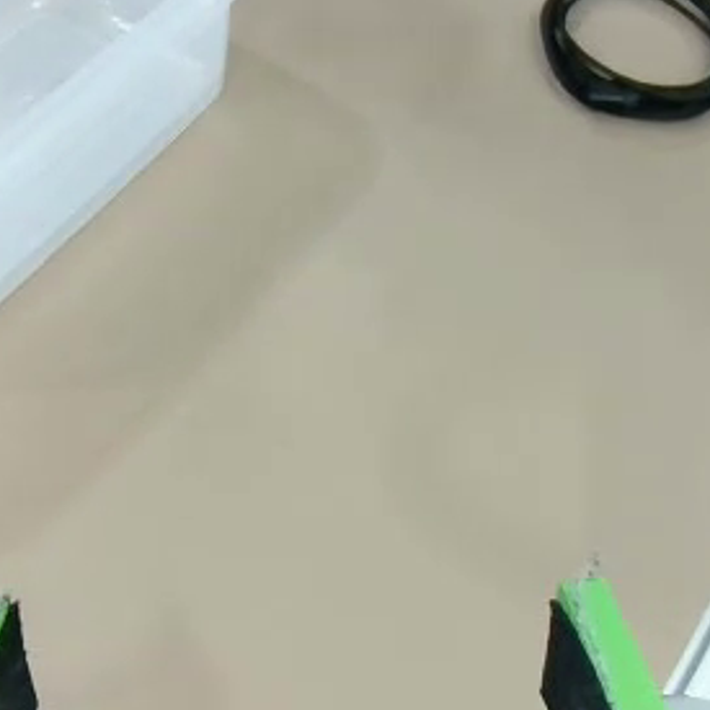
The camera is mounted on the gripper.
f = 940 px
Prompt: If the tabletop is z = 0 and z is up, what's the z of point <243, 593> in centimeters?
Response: 0.0

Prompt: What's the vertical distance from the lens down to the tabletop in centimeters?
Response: 41.6

